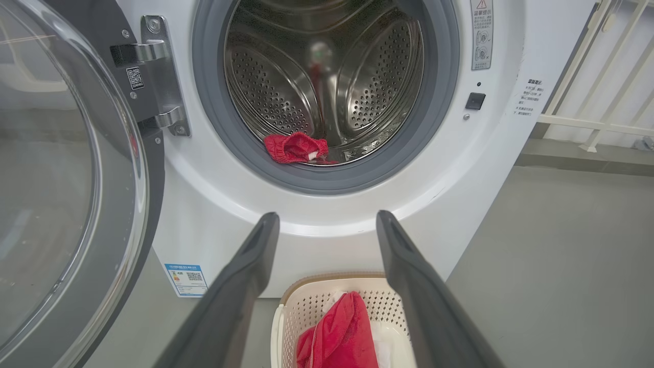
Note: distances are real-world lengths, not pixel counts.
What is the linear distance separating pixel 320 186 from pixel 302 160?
66 millimetres

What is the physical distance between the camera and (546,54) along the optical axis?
0.294m

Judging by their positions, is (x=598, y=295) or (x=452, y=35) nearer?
(x=452, y=35)

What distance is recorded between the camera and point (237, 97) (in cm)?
36.9

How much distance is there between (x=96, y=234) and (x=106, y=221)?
14mm

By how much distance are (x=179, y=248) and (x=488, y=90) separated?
553mm

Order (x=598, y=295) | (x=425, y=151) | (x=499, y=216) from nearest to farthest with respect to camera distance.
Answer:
(x=425, y=151) → (x=598, y=295) → (x=499, y=216)

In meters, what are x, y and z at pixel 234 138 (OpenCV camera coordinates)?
(-0.128, -0.055, 0.354)

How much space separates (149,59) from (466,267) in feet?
2.638

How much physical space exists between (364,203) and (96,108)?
36.2 cm

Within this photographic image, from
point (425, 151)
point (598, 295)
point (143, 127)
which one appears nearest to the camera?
point (143, 127)

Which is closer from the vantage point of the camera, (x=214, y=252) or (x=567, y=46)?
(x=567, y=46)

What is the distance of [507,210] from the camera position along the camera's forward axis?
0.907 meters

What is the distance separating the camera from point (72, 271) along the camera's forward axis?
21.2 centimetres

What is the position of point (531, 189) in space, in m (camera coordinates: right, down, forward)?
(0.883, 0.051, 1.037)

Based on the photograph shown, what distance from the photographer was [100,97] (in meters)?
0.205

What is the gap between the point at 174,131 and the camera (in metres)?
0.341

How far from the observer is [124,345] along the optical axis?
461mm

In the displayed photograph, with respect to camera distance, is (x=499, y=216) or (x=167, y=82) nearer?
(x=167, y=82)

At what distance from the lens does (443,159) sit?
388mm

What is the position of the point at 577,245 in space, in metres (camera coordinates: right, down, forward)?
(0.821, 0.220, 0.771)

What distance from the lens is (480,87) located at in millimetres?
331

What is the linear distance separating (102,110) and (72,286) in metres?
0.155
